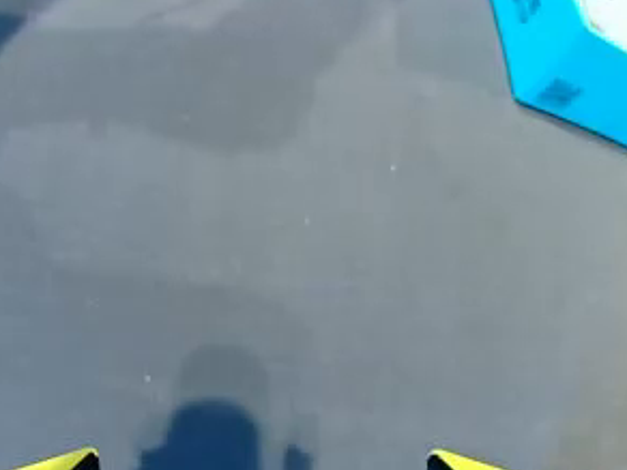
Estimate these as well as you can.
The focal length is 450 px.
### The surface at [460, 211] vs the surface at [33, 187]: is the first one farther from the camera? Yes or no?
yes

### Camera distance of the surface at [5, 280] (centimeters)? Leave out the unit.
31.1

### Nearer to camera: the surface at [74, 292], or the surface at [443, 288]?
surface at [74, 292]

### how far away is the surface at [200, 226] from the camera in this shot
Report lengths in centimeters. Leave out the unit.
35.6

### At what distance from the camera does the surface at [318, 114] appear (centimeters)? Leave out the unit.
41.0

### Length of the straight line joining the surface at [443, 288] and the surface at [5, 280] (centimeters)? Leave out the unit.
37.2

